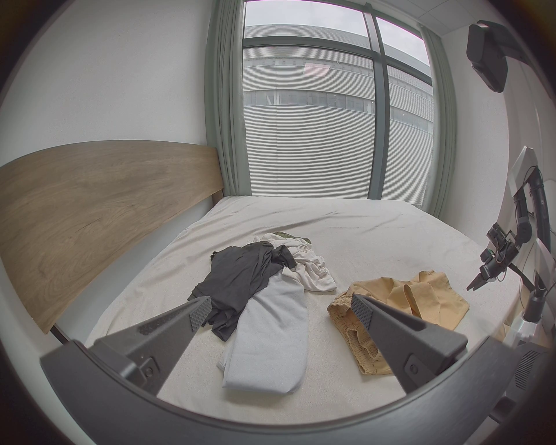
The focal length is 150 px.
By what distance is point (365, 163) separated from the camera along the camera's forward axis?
1.428 m

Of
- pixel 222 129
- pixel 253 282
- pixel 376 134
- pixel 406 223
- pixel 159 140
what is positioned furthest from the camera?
pixel 376 134

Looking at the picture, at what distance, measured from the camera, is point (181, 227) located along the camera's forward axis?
79.2 cm

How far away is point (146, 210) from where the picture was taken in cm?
49.8

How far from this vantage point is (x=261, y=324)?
29.9 centimetres

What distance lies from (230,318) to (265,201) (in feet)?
3.420

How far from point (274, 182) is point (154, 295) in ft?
4.445

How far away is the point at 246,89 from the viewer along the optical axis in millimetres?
1154

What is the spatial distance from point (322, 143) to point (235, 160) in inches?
33.78

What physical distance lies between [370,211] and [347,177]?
1.982 ft

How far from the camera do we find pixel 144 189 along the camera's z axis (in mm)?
490

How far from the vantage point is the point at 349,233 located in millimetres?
725

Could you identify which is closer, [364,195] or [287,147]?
[287,147]

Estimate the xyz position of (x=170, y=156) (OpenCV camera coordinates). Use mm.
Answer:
(-563, -346, 648)

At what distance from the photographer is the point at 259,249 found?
526 mm

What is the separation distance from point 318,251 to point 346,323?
0.337 meters

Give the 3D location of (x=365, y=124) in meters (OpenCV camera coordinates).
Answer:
(0.924, -1.029, 1.266)

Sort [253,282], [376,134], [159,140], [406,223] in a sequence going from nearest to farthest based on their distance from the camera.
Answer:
[253,282] < [159,140] < [406,223] < [376,134]

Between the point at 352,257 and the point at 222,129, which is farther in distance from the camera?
the point at 222,129

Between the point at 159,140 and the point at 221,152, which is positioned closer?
the point at 159,140

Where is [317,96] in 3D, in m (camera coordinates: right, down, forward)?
(0.389, -1.228, 1.176)

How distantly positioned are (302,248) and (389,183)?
153.8cm

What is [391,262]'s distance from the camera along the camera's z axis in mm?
497
